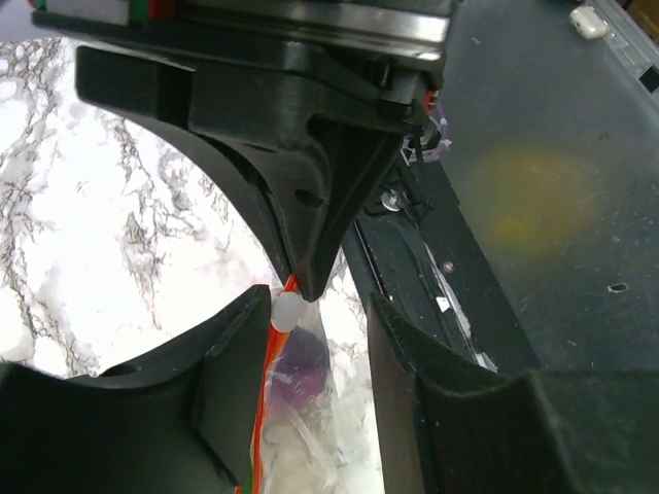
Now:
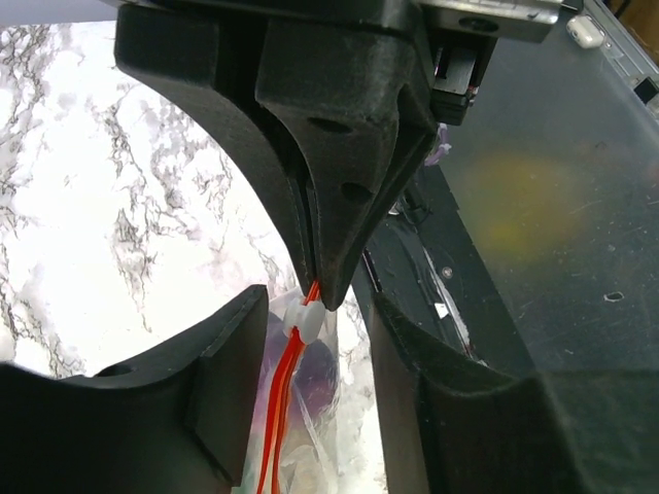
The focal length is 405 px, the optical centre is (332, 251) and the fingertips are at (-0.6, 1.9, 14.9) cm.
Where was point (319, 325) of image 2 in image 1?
[296, 314]
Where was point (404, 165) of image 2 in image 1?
[367, 167]
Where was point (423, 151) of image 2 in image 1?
[388, 154]
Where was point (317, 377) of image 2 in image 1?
[305, 366]
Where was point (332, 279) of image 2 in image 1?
[305, 273]
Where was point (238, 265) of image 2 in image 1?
[243, 263]
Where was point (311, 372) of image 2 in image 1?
[298, 361]
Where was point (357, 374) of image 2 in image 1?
[360, 367]
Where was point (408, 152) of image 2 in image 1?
[371, 155]
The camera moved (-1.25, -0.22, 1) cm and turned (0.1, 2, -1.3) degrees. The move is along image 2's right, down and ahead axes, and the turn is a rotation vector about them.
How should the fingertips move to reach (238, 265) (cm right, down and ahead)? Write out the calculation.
Match in image 1: (243, 263)
Lens distortion: small
Without the rotation = (243, 263) rotated by (-0.1, -2, 1.3) degrees = (228, 262)
Disparity in x = 228 - 238 = -10 px
Pixels from centre = 228 - 332 = -104 px
Depth = (focal length * move right - pixels from centre * move ahead) / disparity = (405 * (-1.25) - (-104) * 1) / (-10) = (-506.25 - (-104)) / (-10) = -402.25 / (-10) = 40.2 cm
Right of the camera = (x - centre x) * depth / focal length = (238 - 332) * 40.2 / 405 = -9.3 cm
Down from the camera = (y - centre y) * depth / focal length = (265 - 251) * 40.2 / 405 = 1.4 cm
Offset = (right, down, depth) - fingertips = (-9.3, 1.4, 40.2) - (-0.6, 1.9, 14.9) = (-8.7, -0.5, 25.3) cm
Is that point where the fingertips would close? no
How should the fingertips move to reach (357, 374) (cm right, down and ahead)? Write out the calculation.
Match in image 1: (360, 367)
Lens distortion: small
Without the rotation = (360, 367) rotated by (-0.1, -2, 1.3) degrees = (343, 368)
Disparity in x = 343 - 357 = -14 px
Pixels from centre = 343 - 332 = 11 px
Depth = (focal length * move right - pixels from centre * move ahead) / disparity = (405 * (-1.25) - 11 * 1) / (-14) = (-506.25 - 11) / (-14) = -517.25 / (-14) = 36.9 cm
Right of the camera = (x - centre x) * depth / focal length = (357 - 332) * 36.9 / 405 = 2.3 cm
Down from the camera = (y - centre y) * depth / focal length = (374 - 251) * 36.9 / 405 = 11.2 cm
Offset = (right, down, depth) - fingertips = (2.3, 11.2, 36.9) - (-0.6, 1.9, 14.9) = (2.9, 9.3, 22.0) cm
Is that point where the fingertips would close? no
